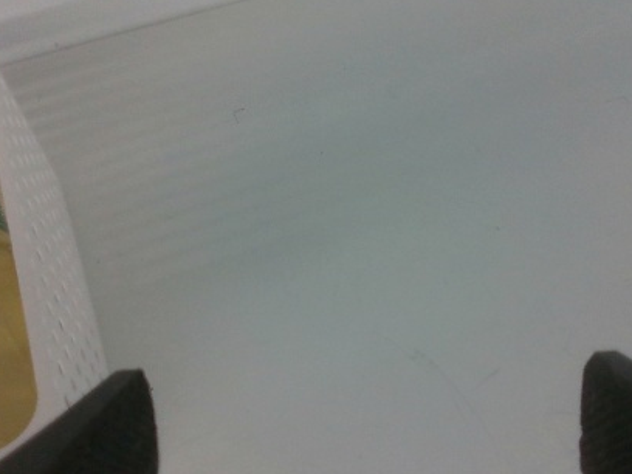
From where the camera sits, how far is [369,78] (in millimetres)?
553

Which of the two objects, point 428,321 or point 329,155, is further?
point 329,155

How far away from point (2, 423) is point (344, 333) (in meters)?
0.190

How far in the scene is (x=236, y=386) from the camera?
16.50 inches

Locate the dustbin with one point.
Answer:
(41, 248)

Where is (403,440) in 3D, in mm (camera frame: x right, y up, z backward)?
(48, -113, -388)

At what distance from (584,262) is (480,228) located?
6.8 cm

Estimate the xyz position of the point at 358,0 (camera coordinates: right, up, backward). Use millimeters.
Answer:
(37, 203, -601)

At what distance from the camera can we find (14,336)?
35.3 centimetres

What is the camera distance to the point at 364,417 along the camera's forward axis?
0.398 meters

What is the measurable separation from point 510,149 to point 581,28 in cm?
14.4

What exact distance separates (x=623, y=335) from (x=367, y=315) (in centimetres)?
15.1

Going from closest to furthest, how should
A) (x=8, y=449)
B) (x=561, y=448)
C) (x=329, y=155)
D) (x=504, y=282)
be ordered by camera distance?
1. (x=8, y=449)
2. (x=561, y=448)
3. (x=504, y=282)
4. (x=329, y=155)

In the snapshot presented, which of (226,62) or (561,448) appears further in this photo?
(226,62)

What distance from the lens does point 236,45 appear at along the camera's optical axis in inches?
23.03

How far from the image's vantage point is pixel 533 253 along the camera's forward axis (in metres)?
0.445

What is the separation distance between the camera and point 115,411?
4.01 inches

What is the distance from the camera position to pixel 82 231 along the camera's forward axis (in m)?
0.497
